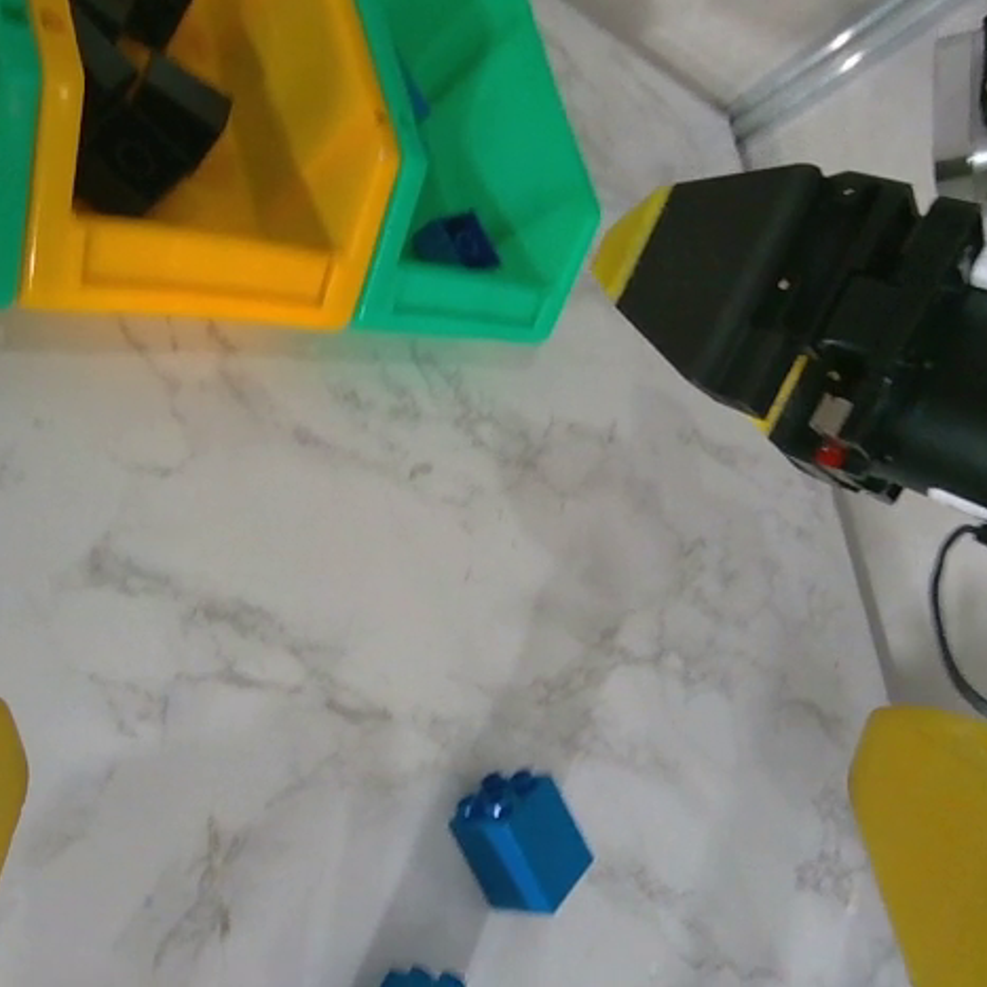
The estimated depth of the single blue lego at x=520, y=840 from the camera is 12 inches.
